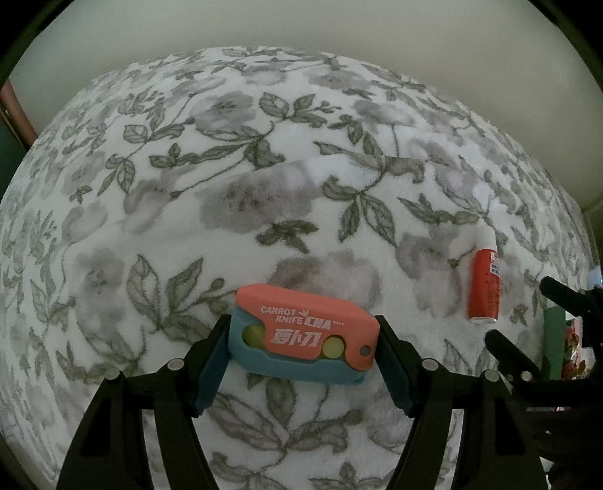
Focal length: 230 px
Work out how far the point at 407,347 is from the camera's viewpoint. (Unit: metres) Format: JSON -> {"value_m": 0.084}
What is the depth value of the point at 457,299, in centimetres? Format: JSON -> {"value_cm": 13.2}
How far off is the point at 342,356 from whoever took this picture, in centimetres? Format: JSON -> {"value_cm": 9.7}
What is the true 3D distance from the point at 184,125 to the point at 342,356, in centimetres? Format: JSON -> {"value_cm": 21.9}
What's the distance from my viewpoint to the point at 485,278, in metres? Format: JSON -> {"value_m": 0.121}
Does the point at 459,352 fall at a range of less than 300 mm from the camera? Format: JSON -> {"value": true}
